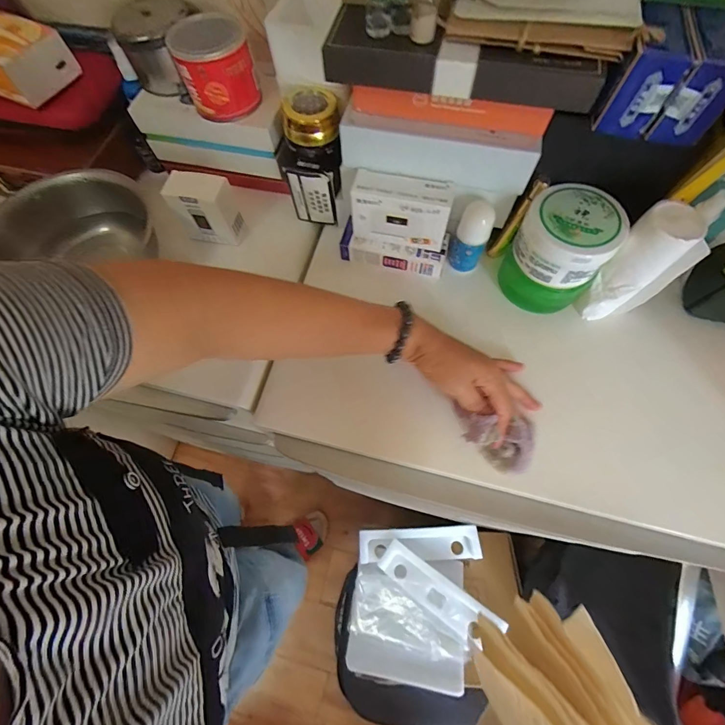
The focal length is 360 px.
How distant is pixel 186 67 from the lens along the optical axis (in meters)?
0.391

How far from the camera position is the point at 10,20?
41.9cm

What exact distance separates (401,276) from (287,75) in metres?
0.287

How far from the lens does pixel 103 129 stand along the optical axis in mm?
465

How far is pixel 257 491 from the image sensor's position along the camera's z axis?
1.323 m

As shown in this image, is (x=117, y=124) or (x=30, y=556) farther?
(x=117, y=124)

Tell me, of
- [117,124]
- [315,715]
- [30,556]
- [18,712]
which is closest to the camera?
[18,712]

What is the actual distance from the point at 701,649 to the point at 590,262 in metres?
0.773

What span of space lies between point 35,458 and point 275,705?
129.4 cm

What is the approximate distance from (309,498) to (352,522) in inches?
6.88

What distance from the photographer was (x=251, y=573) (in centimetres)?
64.0

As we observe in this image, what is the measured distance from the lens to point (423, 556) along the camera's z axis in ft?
3.199

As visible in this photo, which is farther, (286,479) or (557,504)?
(286,479)

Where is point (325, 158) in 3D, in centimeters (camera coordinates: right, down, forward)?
(-4.3, -23.8, 41.9)

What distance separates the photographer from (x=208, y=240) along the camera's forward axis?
1.622 ft

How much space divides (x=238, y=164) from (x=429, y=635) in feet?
3.470

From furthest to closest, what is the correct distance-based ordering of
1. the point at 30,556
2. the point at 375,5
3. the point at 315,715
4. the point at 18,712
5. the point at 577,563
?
the point at 315,715, the point at 577,563, the point at 375,5, the point at 30,556, the point at 18,712

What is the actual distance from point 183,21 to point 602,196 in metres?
0.487

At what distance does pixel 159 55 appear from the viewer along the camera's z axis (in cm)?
41.5

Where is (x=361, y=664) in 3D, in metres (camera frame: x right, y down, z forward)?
(-0.003, 0.726, 0.873)

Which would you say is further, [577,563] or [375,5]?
[577,563]

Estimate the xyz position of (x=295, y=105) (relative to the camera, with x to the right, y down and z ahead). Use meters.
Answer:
(-0.072, -0.276, 0.386)

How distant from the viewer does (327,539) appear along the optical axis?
1219mm
